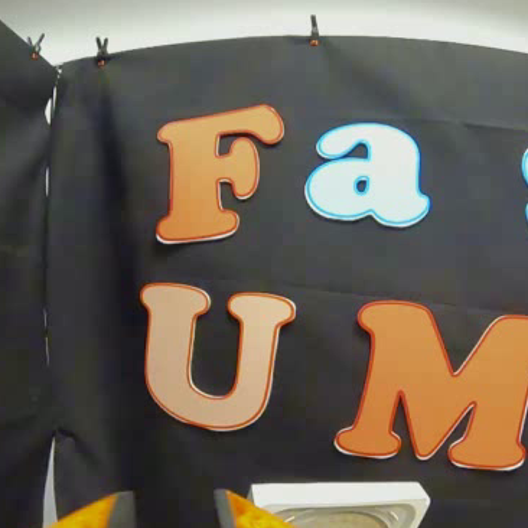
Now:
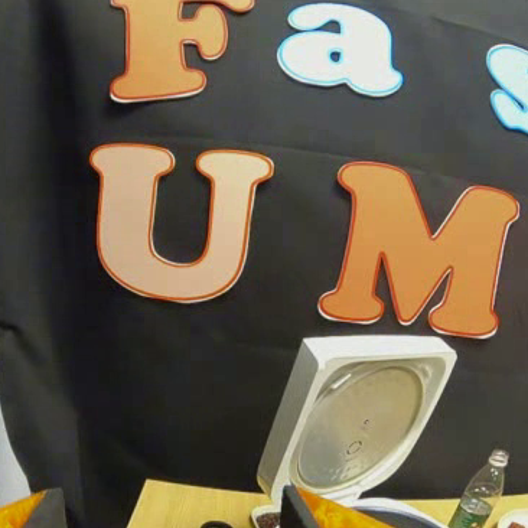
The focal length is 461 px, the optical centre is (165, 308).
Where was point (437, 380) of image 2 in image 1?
[408, 522]
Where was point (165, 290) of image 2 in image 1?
[200, 418]
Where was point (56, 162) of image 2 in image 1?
[118, 289]
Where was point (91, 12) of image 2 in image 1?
[143, 142]
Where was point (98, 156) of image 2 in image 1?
[147, 294]
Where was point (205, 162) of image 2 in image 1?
[236, 304]
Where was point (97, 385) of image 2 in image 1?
[142, 491]
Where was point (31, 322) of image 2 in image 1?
[90, 429]
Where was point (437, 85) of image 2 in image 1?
[467, 204]
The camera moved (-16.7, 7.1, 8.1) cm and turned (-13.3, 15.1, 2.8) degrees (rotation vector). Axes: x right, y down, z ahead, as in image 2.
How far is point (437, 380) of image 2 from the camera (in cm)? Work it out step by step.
Same point in image 1: (408, 522)
Lens distortion: too large to triangulate
Estimated depth ≈ 50.3 cm
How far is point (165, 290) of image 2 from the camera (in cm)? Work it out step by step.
Same point in image 1: (200, 418)
Lens distortion: too large to triangulate
Estimated depth ≈ 85.3 cm
